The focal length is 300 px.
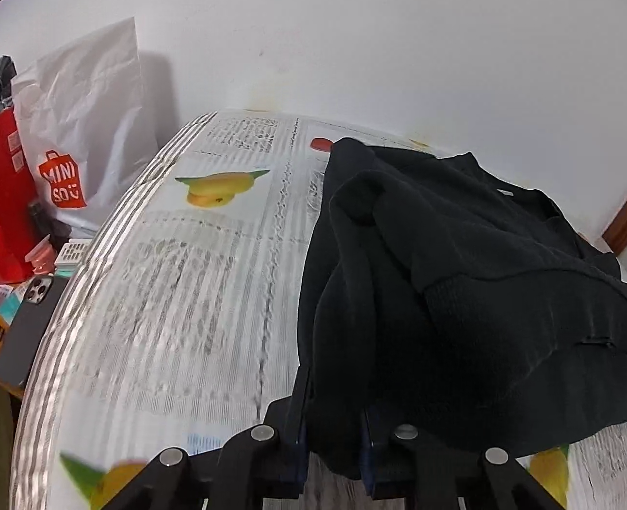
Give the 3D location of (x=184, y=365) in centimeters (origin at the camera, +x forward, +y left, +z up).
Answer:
(13.3, 6.6, -5.3)

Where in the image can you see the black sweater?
[458, 278]

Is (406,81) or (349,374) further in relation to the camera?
(406,81)

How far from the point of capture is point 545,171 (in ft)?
1.377

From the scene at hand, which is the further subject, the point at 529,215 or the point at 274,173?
the point at 529,215

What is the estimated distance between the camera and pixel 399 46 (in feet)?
1.077

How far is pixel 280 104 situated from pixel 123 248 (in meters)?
0.318

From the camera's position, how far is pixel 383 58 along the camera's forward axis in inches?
13.54

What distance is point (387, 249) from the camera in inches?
5.24

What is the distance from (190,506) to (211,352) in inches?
3.70

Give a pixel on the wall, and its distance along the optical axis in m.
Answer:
(385,50), 0.335 m

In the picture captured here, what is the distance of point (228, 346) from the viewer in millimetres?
146

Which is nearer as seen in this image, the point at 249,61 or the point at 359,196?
the point at 359,196

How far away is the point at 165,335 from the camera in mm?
142

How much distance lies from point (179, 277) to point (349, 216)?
4.24 inches

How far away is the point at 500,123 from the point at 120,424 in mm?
563

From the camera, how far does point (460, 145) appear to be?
16.54 inches

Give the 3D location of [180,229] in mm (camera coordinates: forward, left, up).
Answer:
(200, 95, 20)

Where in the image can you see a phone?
(31, 326)

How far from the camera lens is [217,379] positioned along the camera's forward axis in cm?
13.1
